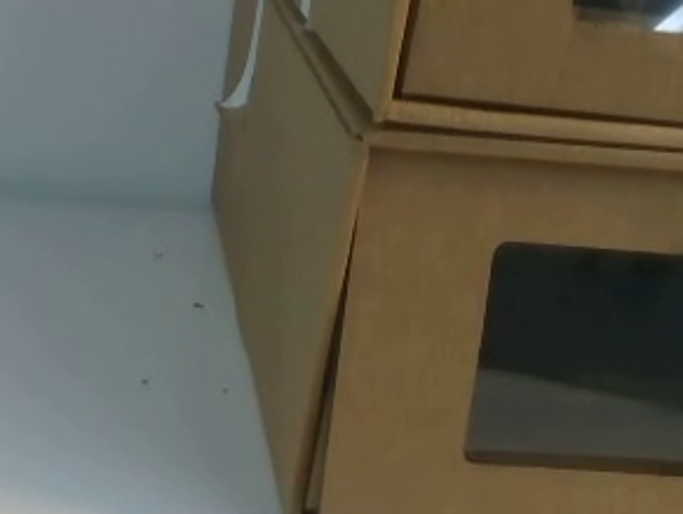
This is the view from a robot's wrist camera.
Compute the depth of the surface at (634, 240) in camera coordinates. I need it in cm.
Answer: Its depth is about 45.1 cm.
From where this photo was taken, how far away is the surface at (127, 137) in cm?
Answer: It's roughly 73.6 cm from the lens.
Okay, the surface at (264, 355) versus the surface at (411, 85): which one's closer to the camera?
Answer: The surface at (411, 85), I think.
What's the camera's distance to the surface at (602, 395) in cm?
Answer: The surface at (602, 395) sits about 47.8 cm away.
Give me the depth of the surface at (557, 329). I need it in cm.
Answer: Approximately 46.7 cm.
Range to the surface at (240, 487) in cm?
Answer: Close to 50.1 cm.
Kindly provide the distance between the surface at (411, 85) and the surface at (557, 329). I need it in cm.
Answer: My estimate is 9.9 cm.
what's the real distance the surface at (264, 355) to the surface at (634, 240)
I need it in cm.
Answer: About 16.0 cm apart.
